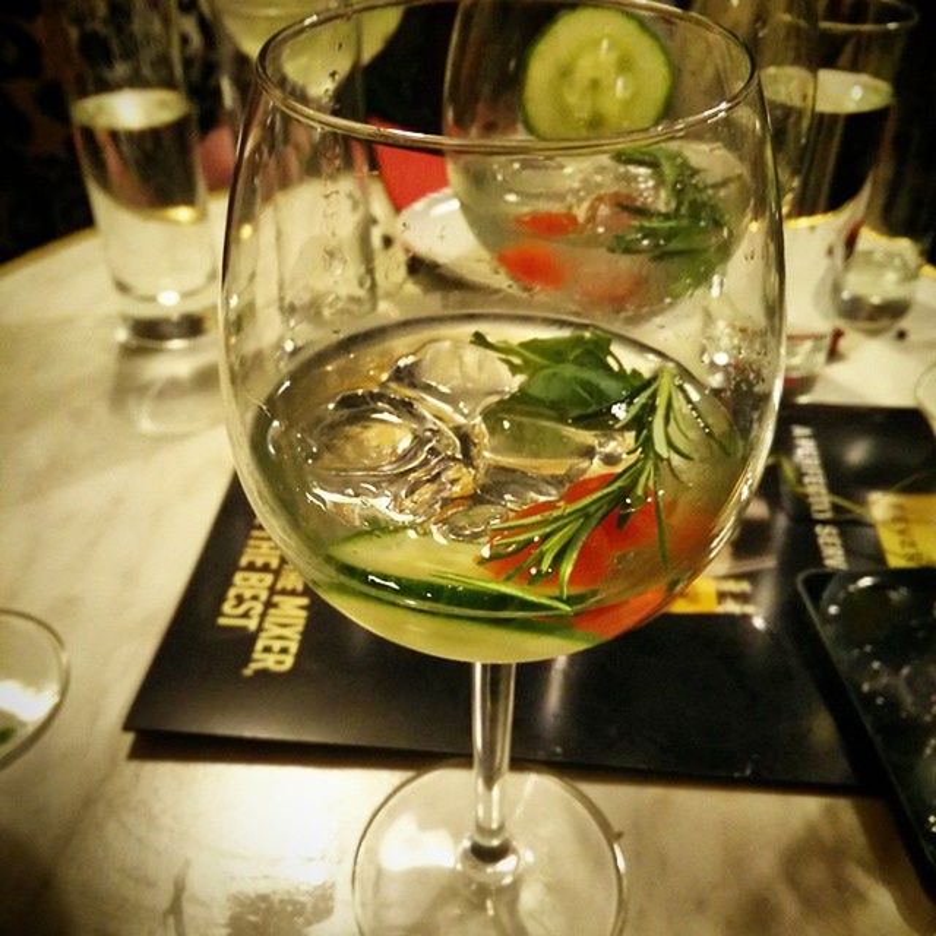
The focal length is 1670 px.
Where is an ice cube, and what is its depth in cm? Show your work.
Pixel: (383, 459)
Edge pixels: (302, 439), (474, 483)
Apparent size = √((474 − 302)² + (483 − 439)²) = 178 px
Real size ≈ 3.3 cm
Distance = focal length × real size / apparent size = 1670 × 3.3 / 178 = 31.0 cm
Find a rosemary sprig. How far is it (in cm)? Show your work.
Pixel: (593, 408)
Edge pixels: (560, 595), (607, 338)
Apparent size = √((607 − 560)² + (595 − 338)²) = 261 px
Real size ≈ 4.6 cm
Distance = focal length × real size / apparent size = 1670 × 4.6 / 261 = 29.4 cm
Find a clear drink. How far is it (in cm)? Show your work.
Pixel: (484, 477)
Edge pixels: (252, 455), (726, 525)
Apparent size = √((726 − 252)² + (525 − 455)²) = 479 px
Real size ≈ 8.4 cm
Distance = focal length × real size / apparent size = 1670 × 8.4 / 479 = 29.3 cm
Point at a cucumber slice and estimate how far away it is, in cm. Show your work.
Pixel: (435, 576)
Edge pixels: (332, 547), (569, 612)
Apparent size = √((569 − 332)² + (612 − 547)²) = 246 px
Real size ≈ 4.0 cm
Distance = focal length × real size / apparent size = 1670 × 4.0 / 246 = 27.2 cm
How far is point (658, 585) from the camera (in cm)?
27.9
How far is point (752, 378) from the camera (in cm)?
29.3
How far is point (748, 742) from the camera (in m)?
0.337
